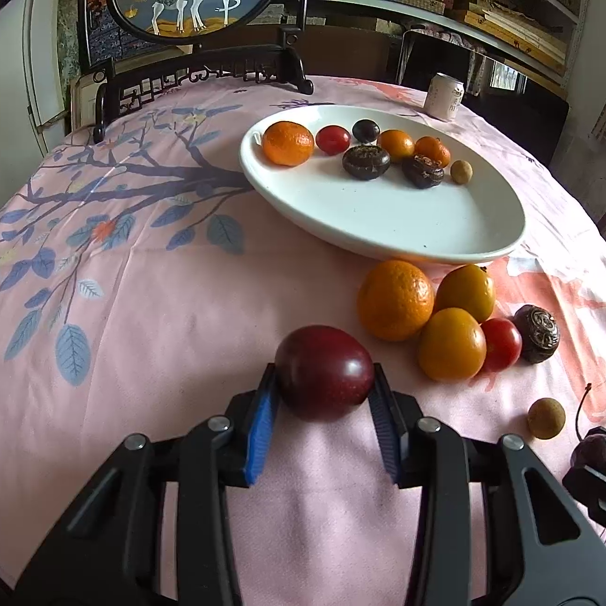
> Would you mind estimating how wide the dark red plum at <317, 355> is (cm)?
4 centimetres.
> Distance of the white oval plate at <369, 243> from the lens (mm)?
146 millimetres.
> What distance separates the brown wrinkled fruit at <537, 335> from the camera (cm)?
14 centimetres.
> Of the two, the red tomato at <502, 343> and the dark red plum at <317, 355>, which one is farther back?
The red tomato.
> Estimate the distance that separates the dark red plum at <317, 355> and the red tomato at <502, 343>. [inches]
4 inches.
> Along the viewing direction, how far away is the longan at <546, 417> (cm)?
11 centimetres.
